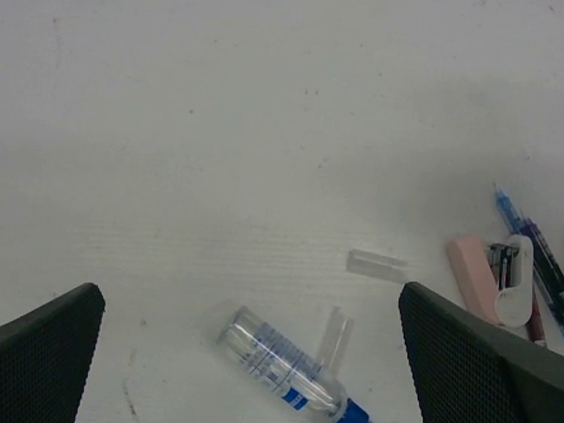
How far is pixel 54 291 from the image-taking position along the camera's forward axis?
323mm

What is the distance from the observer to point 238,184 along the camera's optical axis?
0.354 metres

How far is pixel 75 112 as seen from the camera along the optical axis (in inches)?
13.97

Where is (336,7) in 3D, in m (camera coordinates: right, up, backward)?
(0.043, 0.161, -0.399)

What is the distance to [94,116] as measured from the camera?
35.5 centimetres

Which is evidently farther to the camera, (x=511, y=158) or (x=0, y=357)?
(x=511, y=158)

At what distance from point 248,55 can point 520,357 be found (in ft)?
1.100

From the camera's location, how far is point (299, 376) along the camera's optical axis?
0.298 metres

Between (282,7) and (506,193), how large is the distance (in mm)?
223

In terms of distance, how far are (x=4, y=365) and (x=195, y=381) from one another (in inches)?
9.43

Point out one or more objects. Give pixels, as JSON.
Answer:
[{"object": "clear blue-capped tube", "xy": [290, 371]}]

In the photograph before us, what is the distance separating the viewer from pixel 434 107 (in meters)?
0.386

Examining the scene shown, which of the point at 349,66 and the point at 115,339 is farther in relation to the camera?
the point at 349,66

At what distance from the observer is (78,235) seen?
33.3 centimetres

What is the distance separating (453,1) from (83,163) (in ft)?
1.042

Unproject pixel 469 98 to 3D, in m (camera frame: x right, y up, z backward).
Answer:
(0.145, 0.087, -0.391)

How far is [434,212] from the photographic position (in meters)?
0.365

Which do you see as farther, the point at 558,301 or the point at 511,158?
the point at 511,158
